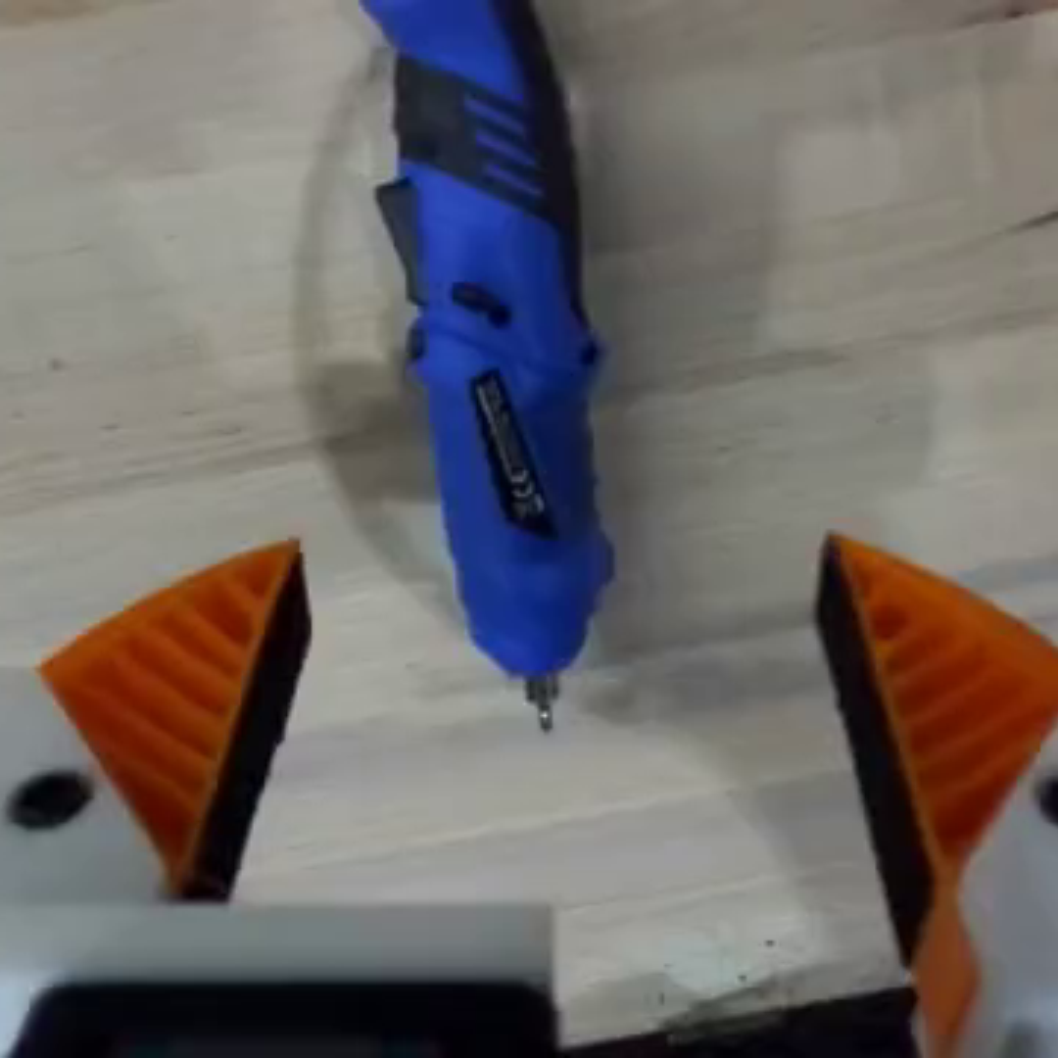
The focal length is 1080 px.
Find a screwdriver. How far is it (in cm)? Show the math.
Pixel: (480, 204)
Opposite edges: (411, 372), (600, 344)
Apparent size = √((600 − 411)² + (372 − 344)²) = 191 px
True size ≈ 5.4 cm
Distance from the camera = focal length × true size / apparent size = 1080 × 5.4 / 191 = 30.5 cm
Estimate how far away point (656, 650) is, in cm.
36.6
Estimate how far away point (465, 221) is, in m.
0.29
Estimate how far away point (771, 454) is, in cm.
34.8
